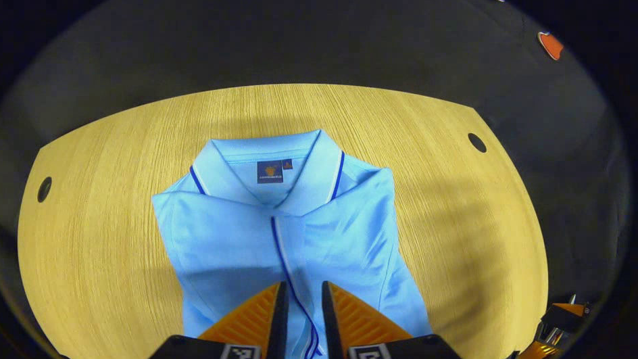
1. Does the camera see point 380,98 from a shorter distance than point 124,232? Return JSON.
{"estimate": false}
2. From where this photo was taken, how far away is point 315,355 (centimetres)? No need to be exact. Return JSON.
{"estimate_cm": 13}
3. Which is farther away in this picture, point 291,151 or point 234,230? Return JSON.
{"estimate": "point 291,151"}
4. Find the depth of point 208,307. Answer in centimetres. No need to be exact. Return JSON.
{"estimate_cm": 14}
